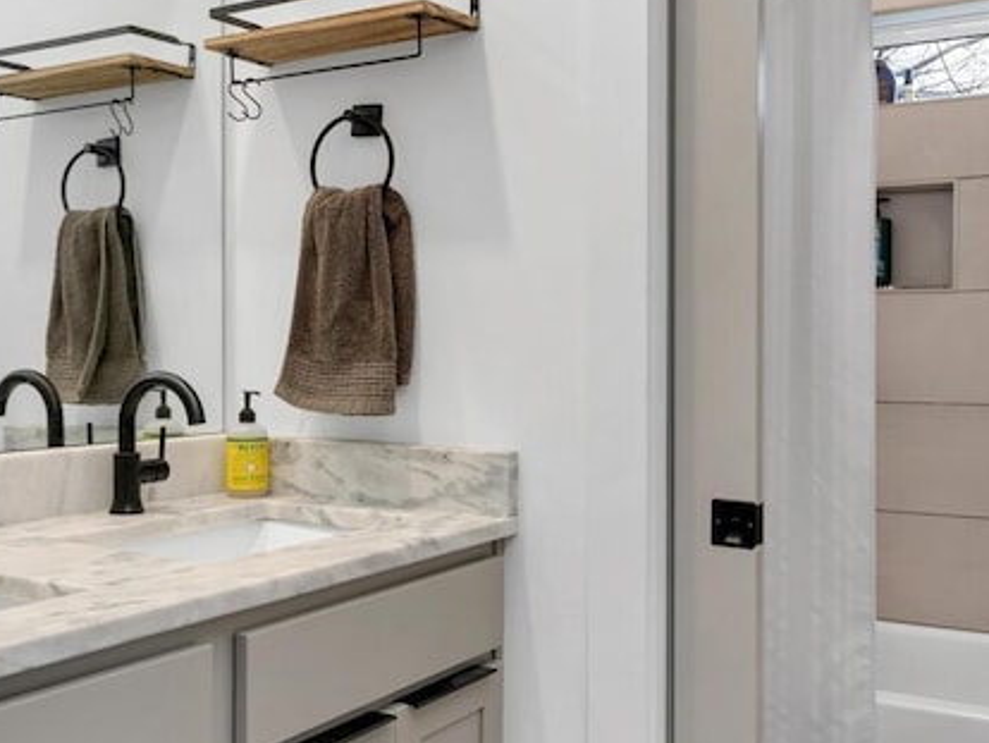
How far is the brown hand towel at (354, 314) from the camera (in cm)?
200.4
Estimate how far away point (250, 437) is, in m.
2.125
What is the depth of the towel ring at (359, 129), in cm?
203.7
